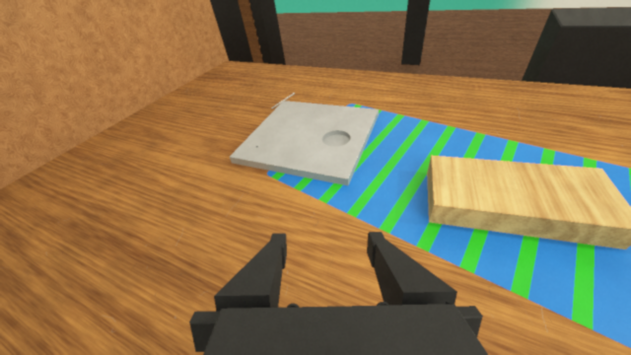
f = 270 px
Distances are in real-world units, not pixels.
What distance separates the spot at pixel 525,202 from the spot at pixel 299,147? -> approximately 30.3 centimetres
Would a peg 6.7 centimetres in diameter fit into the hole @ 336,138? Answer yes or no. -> no
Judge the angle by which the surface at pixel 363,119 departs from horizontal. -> approximately 0°
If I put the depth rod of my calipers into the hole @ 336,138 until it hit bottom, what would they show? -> approximately 0.9 centimetres
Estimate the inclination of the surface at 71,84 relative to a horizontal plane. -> approximately 90°
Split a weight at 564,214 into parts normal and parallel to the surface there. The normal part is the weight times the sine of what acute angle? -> approximately 89°
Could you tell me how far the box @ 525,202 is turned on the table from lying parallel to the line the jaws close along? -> approximately 17°
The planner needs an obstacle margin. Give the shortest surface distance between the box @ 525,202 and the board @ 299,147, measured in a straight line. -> approximately 10.0 centimetres
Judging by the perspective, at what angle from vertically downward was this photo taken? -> approximately 48°
